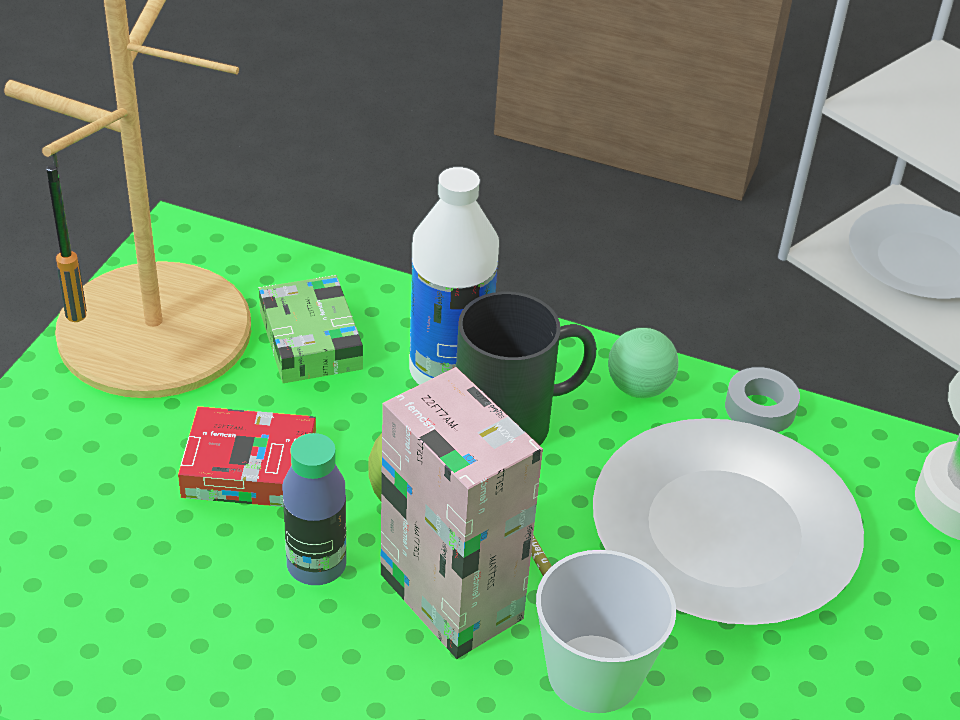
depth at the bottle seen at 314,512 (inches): 42.4
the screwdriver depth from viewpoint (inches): 44.3
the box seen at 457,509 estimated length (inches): 7.9
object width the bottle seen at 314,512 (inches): 1.6
